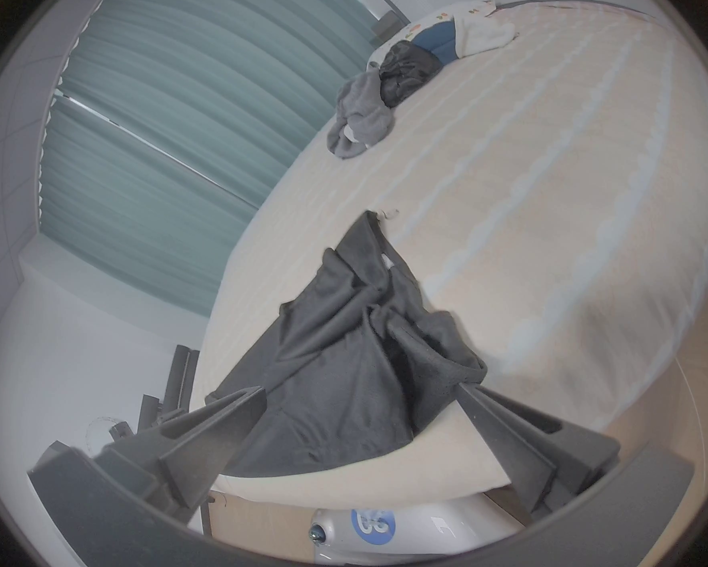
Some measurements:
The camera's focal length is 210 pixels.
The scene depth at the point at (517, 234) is 121 mm.
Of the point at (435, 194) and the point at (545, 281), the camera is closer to the point at (545, 281).
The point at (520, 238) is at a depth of 118 mm.
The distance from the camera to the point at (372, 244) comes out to 213 mm.
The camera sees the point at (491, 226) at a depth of 139 mm.
